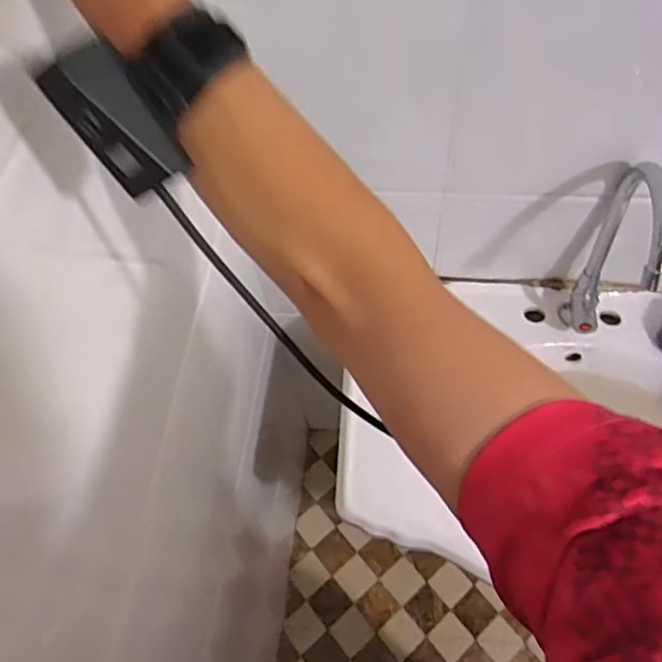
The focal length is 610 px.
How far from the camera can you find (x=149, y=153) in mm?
273

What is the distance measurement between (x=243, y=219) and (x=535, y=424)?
0.575 feet

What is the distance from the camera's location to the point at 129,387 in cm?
50.8

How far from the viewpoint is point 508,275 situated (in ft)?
2.899

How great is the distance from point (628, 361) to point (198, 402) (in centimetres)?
55.4

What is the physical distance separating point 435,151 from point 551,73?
13.5 centimetres

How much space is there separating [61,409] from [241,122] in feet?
0.739

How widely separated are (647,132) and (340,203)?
0.703 m

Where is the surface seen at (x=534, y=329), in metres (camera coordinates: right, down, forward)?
(0.273, -0.003, 0.799)

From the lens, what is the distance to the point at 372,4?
46.4 centimetres

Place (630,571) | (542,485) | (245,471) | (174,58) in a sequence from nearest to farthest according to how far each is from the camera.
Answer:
(630,571)
(542,485)
(174,58)
(245,471)

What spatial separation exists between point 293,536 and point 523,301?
2.779 feet

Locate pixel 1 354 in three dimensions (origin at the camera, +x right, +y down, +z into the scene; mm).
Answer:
(-175, 12, 336)

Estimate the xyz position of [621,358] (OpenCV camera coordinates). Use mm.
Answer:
(388, 36, 795)

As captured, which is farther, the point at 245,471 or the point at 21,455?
the point at 245,471

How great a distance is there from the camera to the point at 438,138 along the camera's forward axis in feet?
1.980

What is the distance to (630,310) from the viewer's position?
790 mm

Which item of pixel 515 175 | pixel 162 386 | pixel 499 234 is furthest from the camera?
pixel 499 234

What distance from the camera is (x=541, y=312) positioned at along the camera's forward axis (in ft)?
2.666

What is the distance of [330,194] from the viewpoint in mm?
290

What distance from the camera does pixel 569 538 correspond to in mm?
190

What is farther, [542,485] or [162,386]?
[162,386]
